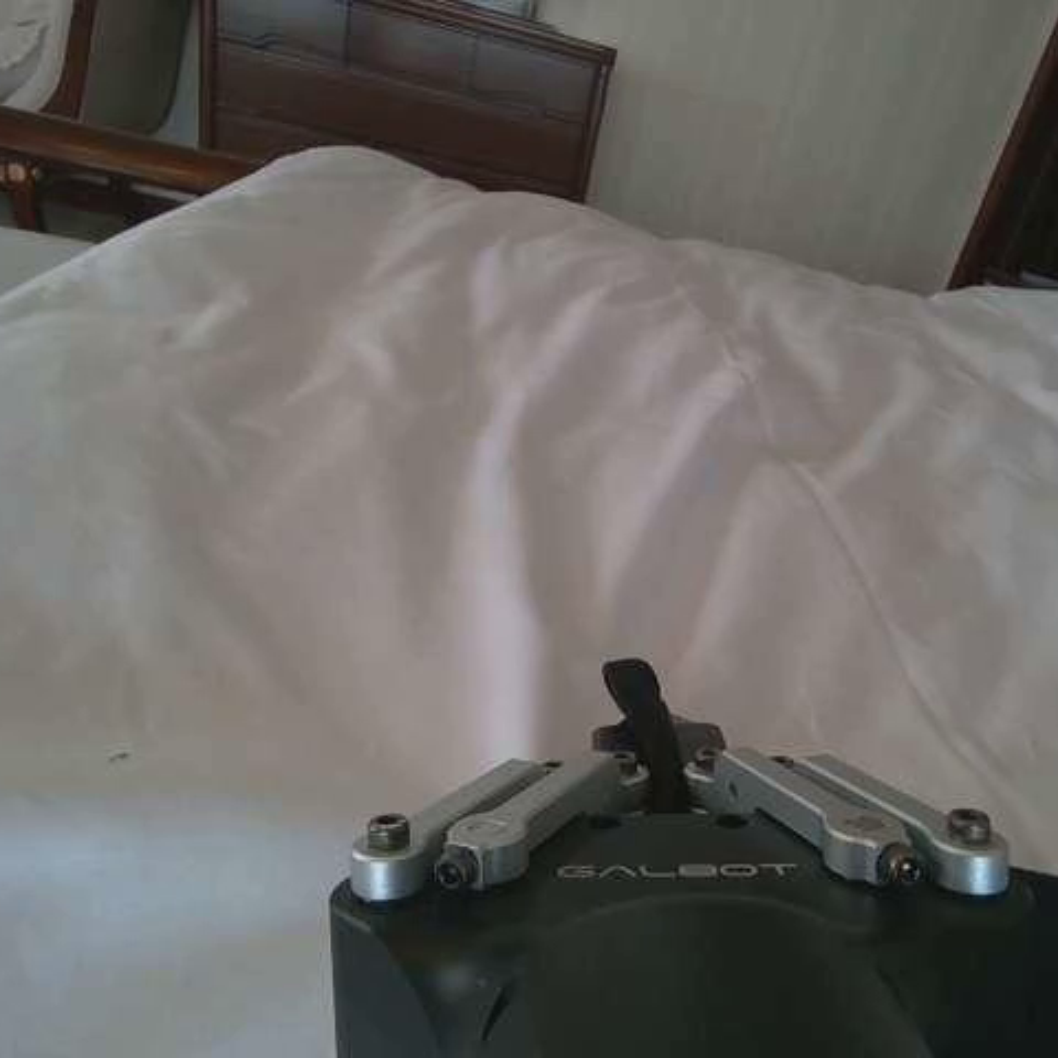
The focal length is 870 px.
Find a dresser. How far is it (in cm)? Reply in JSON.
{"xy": [483, 98], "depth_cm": 256.8}
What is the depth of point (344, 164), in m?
1.106
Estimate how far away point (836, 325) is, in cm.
96.4
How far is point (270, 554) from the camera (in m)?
0.335
